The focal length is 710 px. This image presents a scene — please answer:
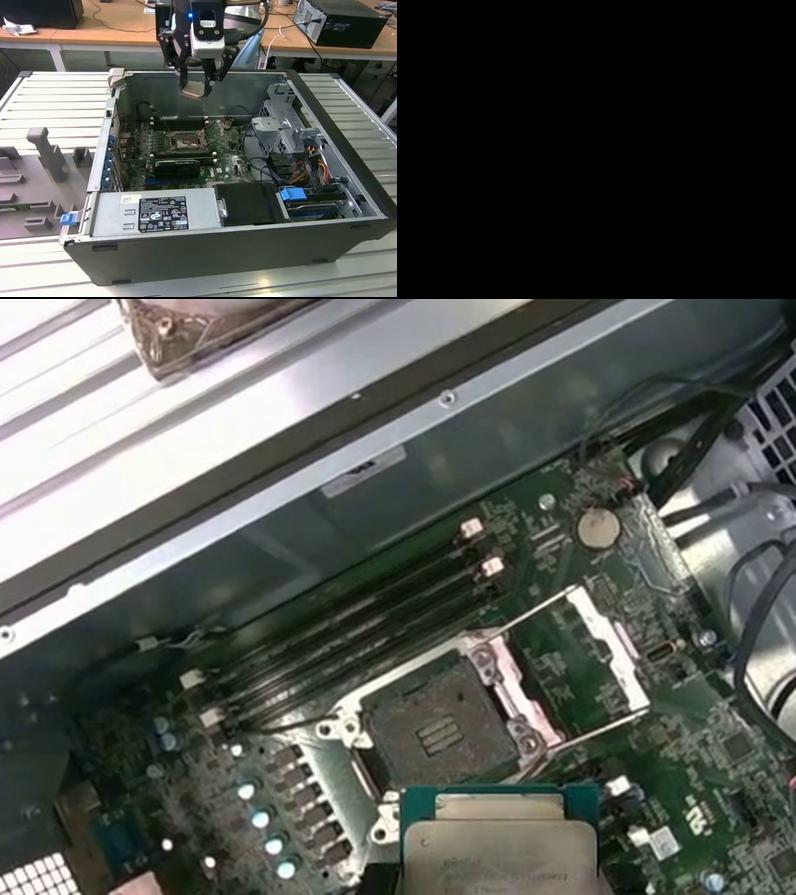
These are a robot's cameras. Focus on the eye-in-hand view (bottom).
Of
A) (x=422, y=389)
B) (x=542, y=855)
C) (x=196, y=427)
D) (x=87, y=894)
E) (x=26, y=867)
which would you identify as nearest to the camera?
(x=542, y=855)

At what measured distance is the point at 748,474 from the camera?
0.35 m

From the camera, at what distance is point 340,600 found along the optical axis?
0.34 m

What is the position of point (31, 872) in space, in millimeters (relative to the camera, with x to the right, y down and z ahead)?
(-145, 109, 286)

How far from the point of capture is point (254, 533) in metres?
0.24

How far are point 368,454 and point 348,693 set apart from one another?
165 millimetres

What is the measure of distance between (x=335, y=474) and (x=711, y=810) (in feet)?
0.79

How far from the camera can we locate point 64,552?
0.20 m

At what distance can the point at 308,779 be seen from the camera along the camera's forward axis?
334 mm

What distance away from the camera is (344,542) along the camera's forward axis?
306mm

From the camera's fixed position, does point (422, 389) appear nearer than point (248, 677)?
Yes

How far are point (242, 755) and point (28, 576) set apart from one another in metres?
0.16

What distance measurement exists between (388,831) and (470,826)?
183 millimetres

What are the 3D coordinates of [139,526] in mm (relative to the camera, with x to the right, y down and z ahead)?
(-70, -19, 200)

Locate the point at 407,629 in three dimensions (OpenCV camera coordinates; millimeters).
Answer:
(5, 16, 338)

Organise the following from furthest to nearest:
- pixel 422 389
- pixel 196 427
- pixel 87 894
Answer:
pixel 196 427 → pixel 87 894 → pixel 422 389

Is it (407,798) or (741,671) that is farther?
(741,671)

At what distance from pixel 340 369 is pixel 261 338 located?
46 mm

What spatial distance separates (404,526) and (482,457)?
59 mm

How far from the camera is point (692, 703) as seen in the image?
1.054ft

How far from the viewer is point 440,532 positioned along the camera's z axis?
0.34 m

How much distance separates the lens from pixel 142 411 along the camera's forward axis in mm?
391

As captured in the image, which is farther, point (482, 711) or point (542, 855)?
point (482, 711)
